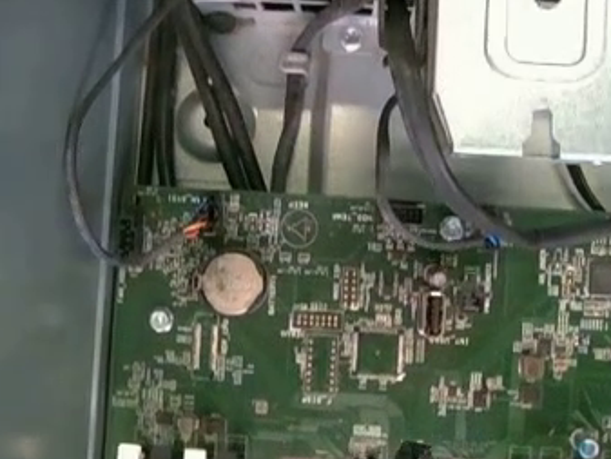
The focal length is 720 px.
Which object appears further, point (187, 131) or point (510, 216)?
point (187, 131)

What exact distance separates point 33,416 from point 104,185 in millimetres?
74

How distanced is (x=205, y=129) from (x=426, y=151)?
11.1 centimetres

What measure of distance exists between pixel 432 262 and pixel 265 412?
7.5 centimetres

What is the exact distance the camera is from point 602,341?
9.28 inches

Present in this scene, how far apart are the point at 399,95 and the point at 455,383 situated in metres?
0.112

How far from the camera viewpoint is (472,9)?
15.5 cm

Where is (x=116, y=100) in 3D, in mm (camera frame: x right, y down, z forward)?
(-62, -43, 238)

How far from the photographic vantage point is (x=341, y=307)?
24.1 cm

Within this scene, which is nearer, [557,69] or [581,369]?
[557,69]

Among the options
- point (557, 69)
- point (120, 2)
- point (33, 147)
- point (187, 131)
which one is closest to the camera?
point (557, 69)

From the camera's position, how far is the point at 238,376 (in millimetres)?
243

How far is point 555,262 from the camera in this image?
0.236 m

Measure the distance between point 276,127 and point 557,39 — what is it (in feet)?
0.404

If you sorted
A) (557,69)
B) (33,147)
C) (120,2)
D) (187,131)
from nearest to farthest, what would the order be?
1. (557,69)
2. (33,147)
3. (120,2)
4. (187,131)

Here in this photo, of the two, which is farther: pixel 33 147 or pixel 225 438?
pixel 225 438

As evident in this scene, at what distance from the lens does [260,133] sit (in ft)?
0.847

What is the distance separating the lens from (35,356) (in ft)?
0.632

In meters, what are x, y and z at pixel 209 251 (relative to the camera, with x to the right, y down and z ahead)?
(-0.032, 0.007, 0.243)

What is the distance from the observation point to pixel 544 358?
237 mm

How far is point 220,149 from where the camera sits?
253 mm

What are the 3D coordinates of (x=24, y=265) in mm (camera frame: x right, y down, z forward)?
(-69, 9, 181)

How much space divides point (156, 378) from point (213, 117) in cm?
9.1
